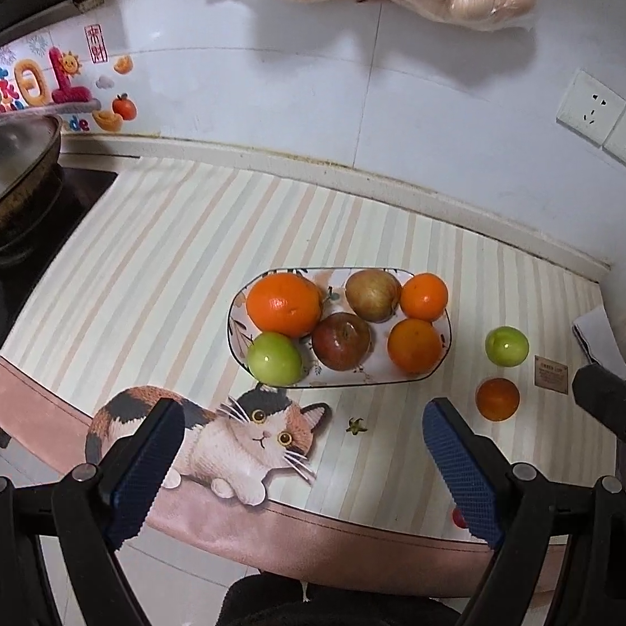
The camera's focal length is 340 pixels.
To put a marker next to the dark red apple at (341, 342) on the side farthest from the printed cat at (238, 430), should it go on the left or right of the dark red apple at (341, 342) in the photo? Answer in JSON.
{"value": "right"}
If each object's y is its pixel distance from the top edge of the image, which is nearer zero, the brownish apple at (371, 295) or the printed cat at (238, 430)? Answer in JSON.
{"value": "the brownish apple"}
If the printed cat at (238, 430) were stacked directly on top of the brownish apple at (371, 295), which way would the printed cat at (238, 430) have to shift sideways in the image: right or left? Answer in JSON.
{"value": "right"}
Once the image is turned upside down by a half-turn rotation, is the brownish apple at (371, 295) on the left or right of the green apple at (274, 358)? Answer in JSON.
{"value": "left"}
